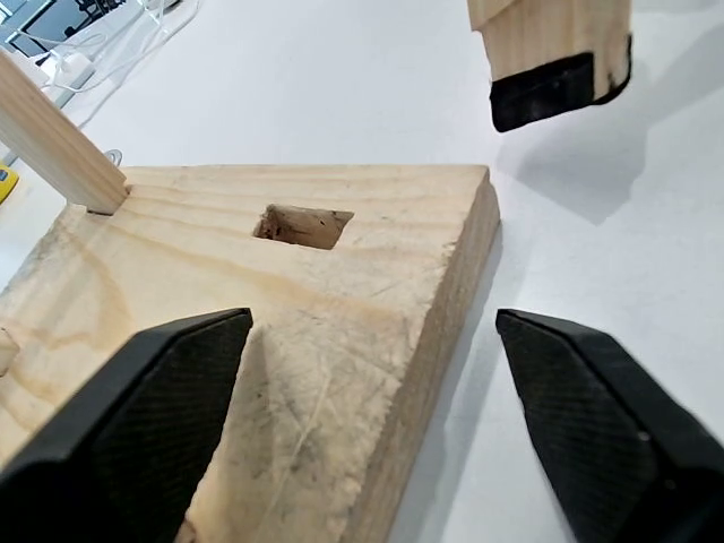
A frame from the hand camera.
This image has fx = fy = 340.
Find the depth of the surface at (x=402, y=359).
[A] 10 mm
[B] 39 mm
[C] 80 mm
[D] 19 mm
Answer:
[C]
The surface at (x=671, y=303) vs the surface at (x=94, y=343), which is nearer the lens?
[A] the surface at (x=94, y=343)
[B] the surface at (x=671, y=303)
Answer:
[B]
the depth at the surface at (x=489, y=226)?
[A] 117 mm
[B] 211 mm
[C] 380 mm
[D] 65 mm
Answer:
[A]
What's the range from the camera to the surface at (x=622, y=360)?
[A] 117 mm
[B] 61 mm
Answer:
[B]
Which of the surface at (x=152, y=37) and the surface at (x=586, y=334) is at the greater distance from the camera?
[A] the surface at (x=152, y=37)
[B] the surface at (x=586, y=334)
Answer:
[A]
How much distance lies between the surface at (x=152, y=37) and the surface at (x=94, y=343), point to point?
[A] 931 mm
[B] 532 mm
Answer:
[B]
